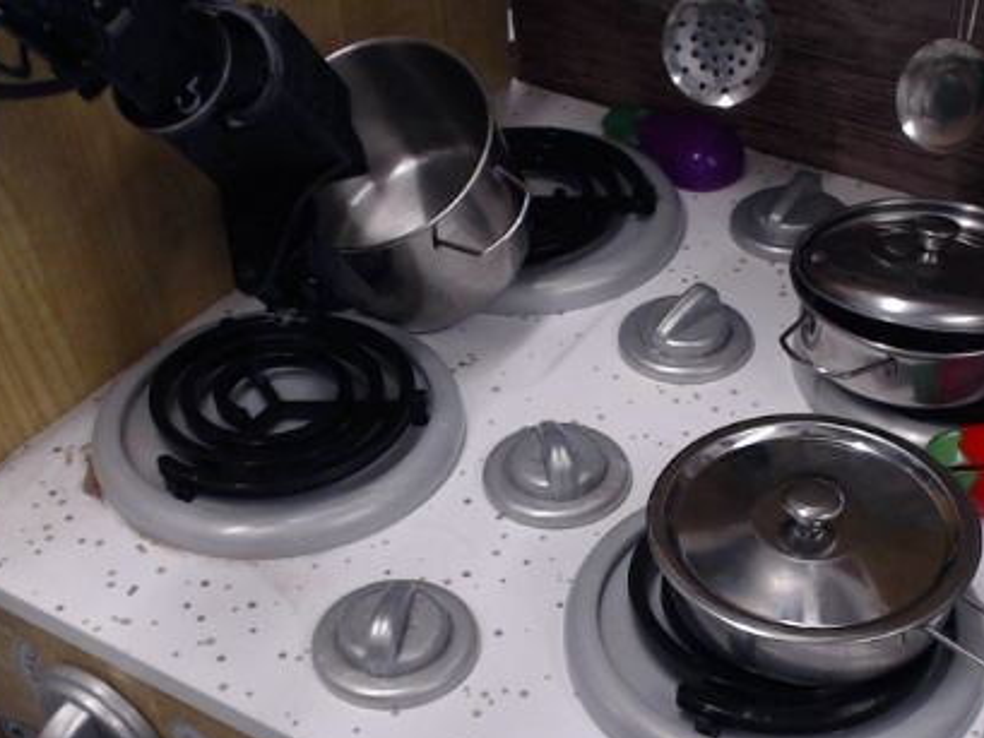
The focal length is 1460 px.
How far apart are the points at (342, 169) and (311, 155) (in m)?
0.01
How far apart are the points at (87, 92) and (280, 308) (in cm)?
9.9
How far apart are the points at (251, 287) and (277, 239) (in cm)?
1.8
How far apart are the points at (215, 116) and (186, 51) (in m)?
0.02
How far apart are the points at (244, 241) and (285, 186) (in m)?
0.02
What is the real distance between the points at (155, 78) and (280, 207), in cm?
6.7
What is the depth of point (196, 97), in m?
0.44
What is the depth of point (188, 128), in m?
0.44
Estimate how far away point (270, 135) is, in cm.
44.9
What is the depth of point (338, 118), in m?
0.47
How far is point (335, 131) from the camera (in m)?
0.47
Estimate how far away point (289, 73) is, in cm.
43.6
